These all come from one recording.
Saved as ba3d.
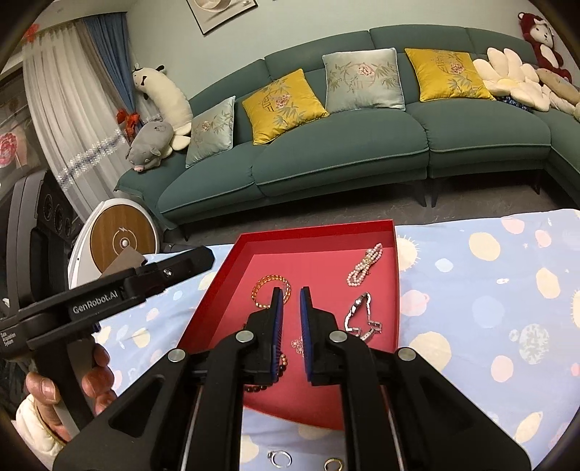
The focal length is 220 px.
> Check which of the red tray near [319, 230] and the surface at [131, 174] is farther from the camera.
surface at [131, 174]
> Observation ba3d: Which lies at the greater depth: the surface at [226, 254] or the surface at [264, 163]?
surface at [264, 163]
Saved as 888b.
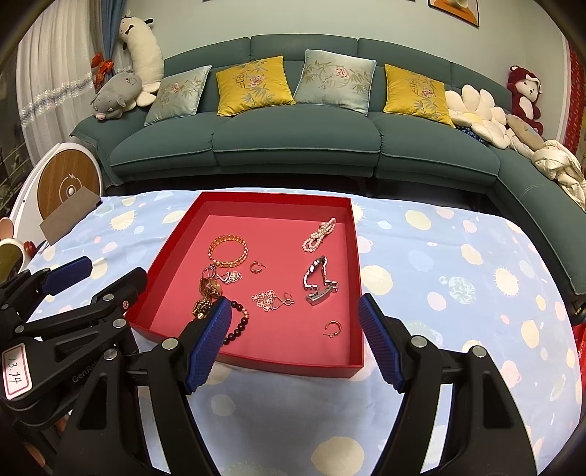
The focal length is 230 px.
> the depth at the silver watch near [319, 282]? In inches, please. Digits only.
11
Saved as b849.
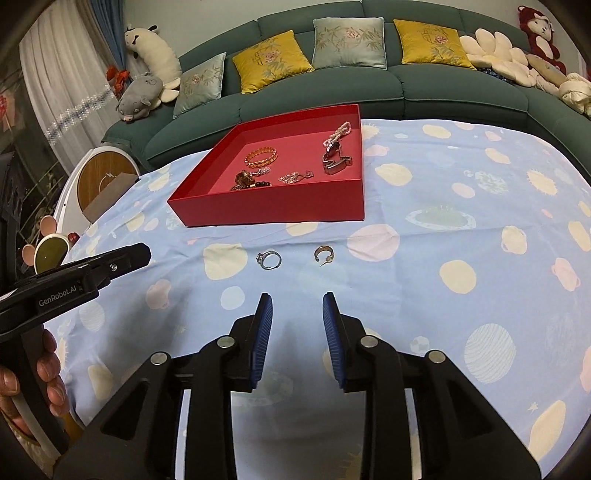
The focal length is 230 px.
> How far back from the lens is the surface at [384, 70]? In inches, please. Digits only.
31
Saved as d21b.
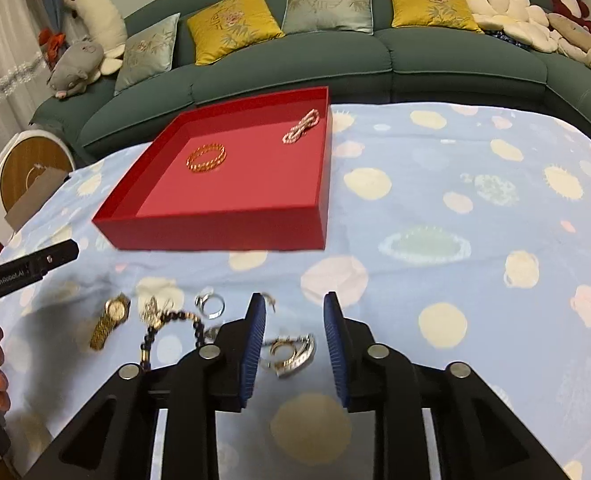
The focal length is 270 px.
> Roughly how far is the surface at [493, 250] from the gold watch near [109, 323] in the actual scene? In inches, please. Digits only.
13
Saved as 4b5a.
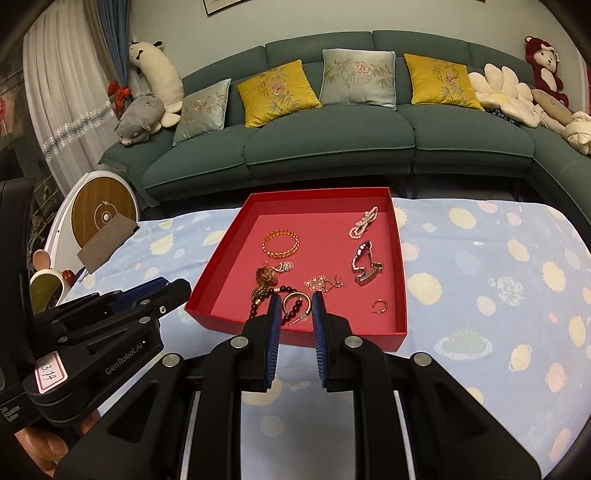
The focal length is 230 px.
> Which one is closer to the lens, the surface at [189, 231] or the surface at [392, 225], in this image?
surface at [392, 225]
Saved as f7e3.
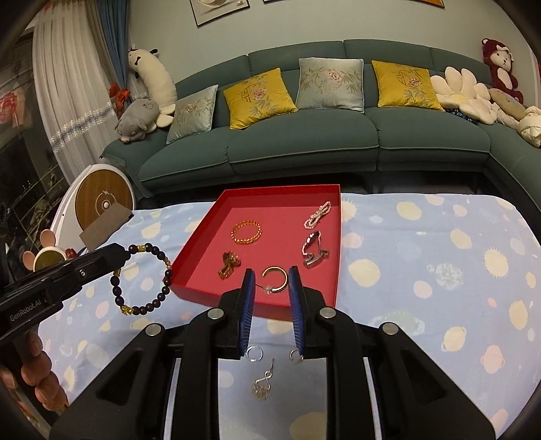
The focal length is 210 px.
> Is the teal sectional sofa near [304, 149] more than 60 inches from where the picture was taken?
no
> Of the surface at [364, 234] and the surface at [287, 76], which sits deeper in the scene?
surface at [287, 76]
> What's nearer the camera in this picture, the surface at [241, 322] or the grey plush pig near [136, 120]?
surface at [241, 322]
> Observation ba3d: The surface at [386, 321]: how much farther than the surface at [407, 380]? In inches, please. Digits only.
7
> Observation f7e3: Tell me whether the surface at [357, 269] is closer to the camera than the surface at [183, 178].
yes
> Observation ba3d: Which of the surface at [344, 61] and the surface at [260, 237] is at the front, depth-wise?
surface at [260, 237]
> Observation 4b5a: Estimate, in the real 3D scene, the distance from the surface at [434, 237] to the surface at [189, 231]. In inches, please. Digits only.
18
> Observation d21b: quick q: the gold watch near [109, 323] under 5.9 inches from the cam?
no
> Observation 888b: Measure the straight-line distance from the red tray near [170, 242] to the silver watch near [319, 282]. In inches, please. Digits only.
8
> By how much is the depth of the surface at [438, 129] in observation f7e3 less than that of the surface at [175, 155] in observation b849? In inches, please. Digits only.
16
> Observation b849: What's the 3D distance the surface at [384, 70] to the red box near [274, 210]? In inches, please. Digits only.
41
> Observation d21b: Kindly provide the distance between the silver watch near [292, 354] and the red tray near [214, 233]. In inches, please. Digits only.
4
